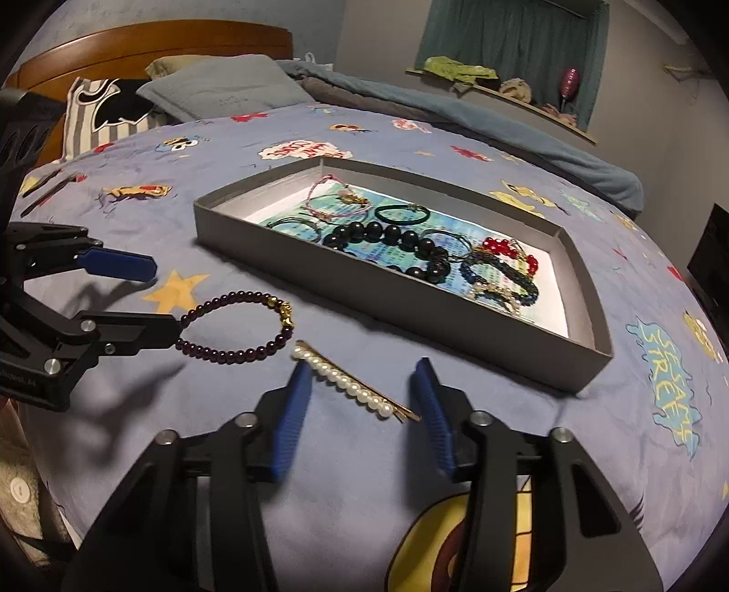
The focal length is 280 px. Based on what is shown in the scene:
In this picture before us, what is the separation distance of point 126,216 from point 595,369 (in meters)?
0.402

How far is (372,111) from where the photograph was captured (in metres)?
1.007

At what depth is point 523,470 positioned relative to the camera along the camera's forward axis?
0.063 metres

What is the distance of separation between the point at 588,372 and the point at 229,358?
0.189 m

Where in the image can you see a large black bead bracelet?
[391, 239]

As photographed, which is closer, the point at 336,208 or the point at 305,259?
the point at 305,259

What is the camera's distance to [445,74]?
155.3 centimetres

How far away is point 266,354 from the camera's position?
0.431 ft

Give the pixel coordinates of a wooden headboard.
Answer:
[151,41]

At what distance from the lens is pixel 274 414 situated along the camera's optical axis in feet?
0.271

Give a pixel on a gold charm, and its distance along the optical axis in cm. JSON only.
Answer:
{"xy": [286, 313], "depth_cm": 14.8}

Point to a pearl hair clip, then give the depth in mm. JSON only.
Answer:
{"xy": [353, 385], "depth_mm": 118}

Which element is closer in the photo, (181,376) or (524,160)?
(181,376)

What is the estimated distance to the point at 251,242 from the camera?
0.164 meters

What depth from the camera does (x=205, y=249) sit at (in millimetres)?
188

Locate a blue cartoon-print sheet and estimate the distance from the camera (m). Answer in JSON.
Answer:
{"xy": [524, 406], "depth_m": 0.115}

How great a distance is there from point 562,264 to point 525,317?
0.098 metres

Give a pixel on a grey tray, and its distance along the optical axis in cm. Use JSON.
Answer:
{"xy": [455, 337], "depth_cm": 13.6}

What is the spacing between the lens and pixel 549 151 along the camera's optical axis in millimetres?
817

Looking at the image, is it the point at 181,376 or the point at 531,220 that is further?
the point at 531,220

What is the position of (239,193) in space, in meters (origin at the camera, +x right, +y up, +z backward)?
(-0.109, 0.095, -0.223)

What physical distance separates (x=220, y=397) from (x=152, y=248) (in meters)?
0.157

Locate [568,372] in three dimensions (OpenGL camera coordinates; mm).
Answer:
(111, -39, -116)
